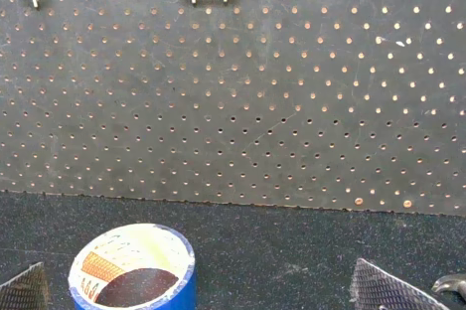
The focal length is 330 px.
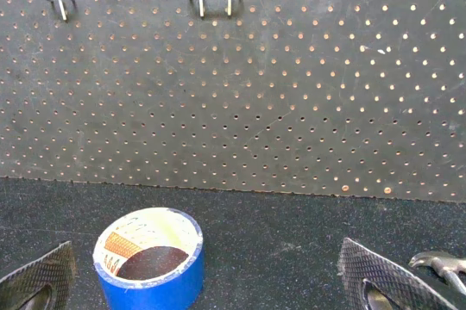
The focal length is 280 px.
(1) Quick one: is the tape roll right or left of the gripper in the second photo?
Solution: left
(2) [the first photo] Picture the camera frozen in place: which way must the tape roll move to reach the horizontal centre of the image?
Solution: right
